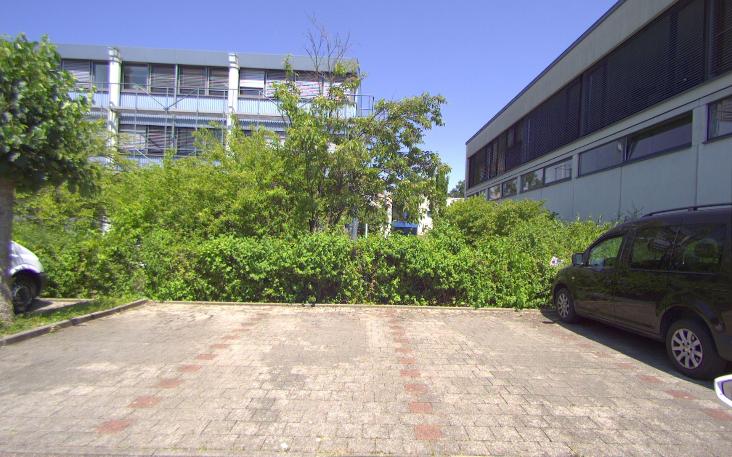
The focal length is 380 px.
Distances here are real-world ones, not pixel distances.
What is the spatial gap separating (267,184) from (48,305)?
5.40 m

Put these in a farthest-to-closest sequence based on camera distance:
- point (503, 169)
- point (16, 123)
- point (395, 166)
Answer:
point (503, 169) > point (395, 166) > point (16, 123)

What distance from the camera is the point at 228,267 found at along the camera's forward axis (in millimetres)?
8049

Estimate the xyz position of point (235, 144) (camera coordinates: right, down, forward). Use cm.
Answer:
(-317, -198, 893)

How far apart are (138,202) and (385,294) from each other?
21.5 ft

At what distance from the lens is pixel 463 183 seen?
3261 centimetres

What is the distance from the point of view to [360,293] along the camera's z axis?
8108 mm

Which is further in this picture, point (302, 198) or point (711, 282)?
point (302, 198)

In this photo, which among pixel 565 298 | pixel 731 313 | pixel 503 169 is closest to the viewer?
pixel 731 313

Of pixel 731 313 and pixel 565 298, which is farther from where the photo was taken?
pixel 565 298

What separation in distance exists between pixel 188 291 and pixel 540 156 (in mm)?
16625

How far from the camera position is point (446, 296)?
8427mm

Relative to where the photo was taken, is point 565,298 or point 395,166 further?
point 395,166

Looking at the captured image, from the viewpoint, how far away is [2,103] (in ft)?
15.6

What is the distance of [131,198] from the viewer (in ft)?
31.8

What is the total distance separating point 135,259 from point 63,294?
1.48m

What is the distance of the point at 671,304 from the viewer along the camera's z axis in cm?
455

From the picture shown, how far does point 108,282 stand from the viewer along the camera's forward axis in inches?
313

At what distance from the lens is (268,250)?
7760 mm

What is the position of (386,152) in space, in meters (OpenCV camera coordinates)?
(0.53, -2.26, 11.25)

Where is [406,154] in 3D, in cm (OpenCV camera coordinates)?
(116, -224, 1139)

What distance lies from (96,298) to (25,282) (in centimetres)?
112

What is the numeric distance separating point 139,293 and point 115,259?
105 cm
